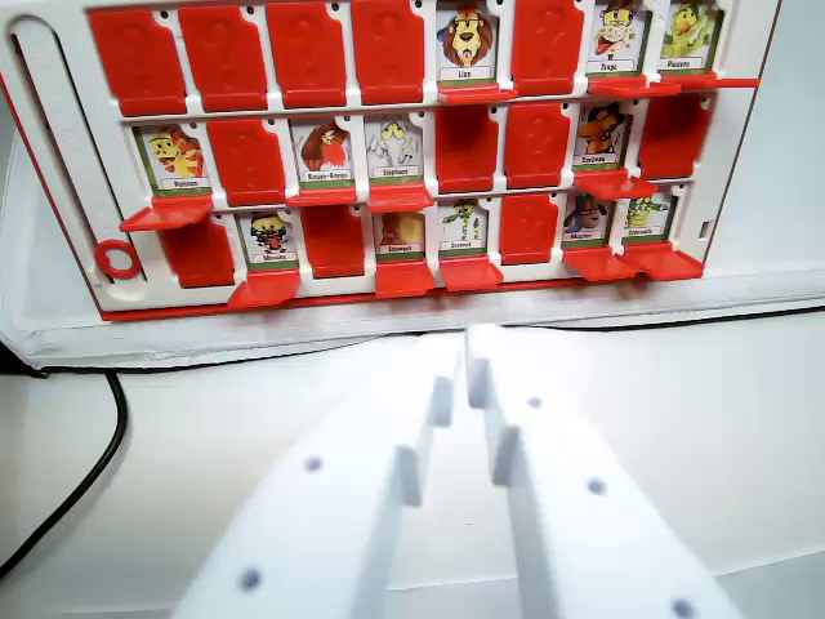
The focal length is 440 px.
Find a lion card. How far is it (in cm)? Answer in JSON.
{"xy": [468, 29], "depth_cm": 17.8}
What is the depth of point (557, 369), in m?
0.239
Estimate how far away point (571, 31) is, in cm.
17.7
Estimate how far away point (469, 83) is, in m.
0.188
